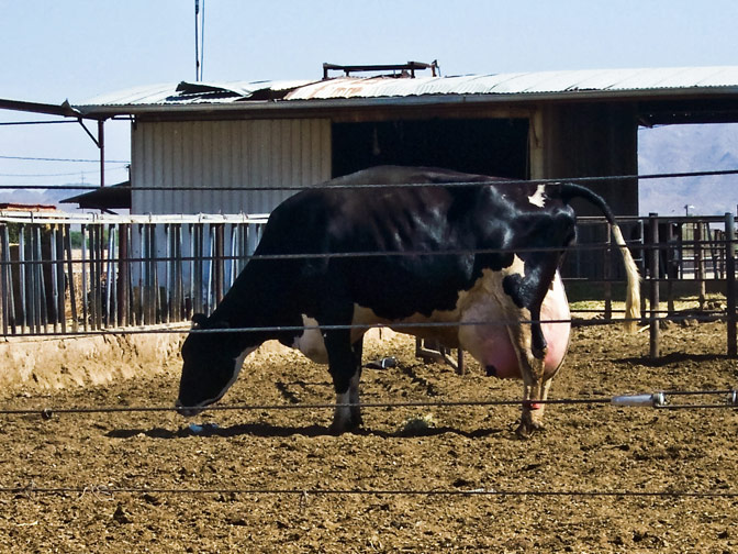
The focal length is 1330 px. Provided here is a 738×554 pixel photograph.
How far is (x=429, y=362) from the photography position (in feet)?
41.1

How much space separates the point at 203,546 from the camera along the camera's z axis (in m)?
5.64

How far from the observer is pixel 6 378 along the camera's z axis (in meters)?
11.1

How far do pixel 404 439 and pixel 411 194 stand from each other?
1.78 m

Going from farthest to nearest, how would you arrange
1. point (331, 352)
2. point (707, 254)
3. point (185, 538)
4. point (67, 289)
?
point (707, 254) → point (67, 289) → point (331, 352) → point (185, 538)

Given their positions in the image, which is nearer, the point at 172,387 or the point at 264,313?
the point at 264,313

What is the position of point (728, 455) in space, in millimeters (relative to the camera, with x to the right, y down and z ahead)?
(2011, 998, 7404)

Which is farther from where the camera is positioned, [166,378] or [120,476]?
[166,378]

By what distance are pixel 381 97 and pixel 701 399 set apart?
431 inches

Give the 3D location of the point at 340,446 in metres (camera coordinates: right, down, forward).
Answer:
(-0.17, 1.03, 8.07)

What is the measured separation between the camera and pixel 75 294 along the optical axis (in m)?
12.3

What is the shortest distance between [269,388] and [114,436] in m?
2.52

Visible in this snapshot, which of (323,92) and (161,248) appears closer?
(161,248)

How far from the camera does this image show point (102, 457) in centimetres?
779

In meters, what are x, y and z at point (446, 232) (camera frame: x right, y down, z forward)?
(0.53, -0.30, 9.03)

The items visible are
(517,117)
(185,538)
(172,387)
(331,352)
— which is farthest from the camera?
(517,117)

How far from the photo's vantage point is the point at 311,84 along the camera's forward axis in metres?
22.0

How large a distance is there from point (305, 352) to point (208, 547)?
384 cm

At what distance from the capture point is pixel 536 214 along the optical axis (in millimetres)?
8900

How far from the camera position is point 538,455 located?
7.61 m

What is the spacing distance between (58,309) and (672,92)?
9.46m

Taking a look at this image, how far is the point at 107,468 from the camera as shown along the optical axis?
24.3 ft

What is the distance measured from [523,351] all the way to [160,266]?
7612mm
